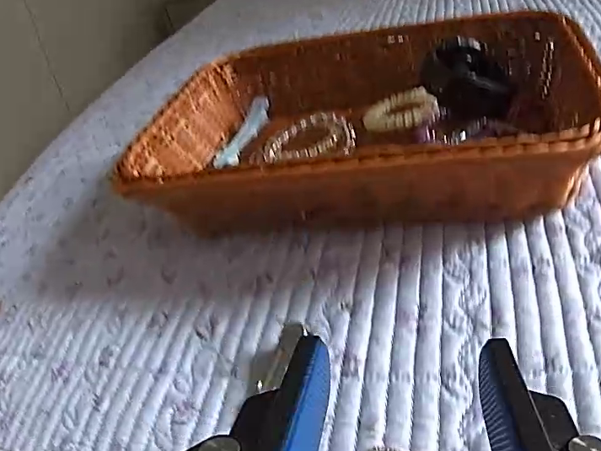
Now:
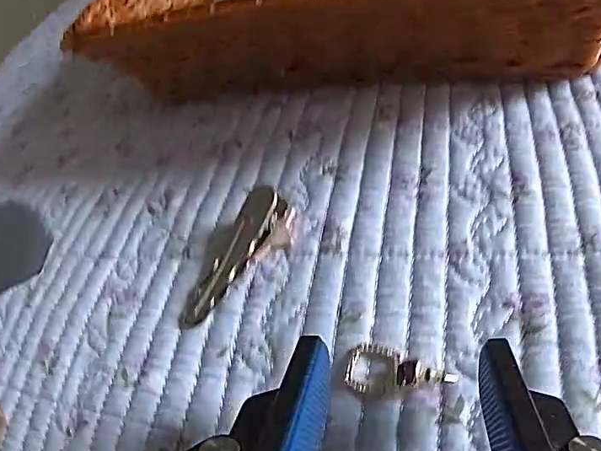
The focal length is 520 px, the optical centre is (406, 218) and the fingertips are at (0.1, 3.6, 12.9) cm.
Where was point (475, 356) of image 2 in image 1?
out of view
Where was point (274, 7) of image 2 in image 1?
[295, 176]
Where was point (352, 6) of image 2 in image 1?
[359, 177]
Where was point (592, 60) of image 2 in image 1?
[561, 199]
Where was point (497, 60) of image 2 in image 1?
[482, 205]
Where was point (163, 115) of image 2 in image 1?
[198, 246]
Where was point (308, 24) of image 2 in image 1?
[324, 187]
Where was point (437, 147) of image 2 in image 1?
[432, 285]
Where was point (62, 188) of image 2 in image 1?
[115, 307]
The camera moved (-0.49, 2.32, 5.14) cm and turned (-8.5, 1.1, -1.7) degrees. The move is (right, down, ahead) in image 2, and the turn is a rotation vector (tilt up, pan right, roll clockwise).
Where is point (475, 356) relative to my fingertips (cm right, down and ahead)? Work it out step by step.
Match in image 1: out of view, so can't triangulate
Depth by eye ≈ 14.4 cm
Right of the camera = (x - centre x) * depth / focal length = (475 - 406) * 14.4 / 520 = 1.9 cm
Down from the camera = (y - centre y) * depth / focal length = (356 - 218) * 14.4 / 520 = 3.8 cm
Offset = (right, down, depth) - fingertips = (1.9, 3.8, 14.4) - (0.1, 3.6, 12.9) = (1.8, 0.2, 1.5) cm
If I closed now, would that point be between the fingertips? maybe
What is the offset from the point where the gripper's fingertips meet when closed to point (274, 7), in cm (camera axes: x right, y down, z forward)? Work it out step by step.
Match in image 1: (295, 176)
Lens distortion: too large to triangulate
Depth by eye ≈ 17.8 cm
Right of the camera ≈ -4.9 cm
Down from the camera ≈ -7.9 cm
Offset = (right, down, depth) - fingertips = (-4.9, -7.9, 17.8) - (0.1, 3.6, 12.9) = (-5.0, -11.5, 4.9) cm
If I closed now, would that point be between the fingertips? no
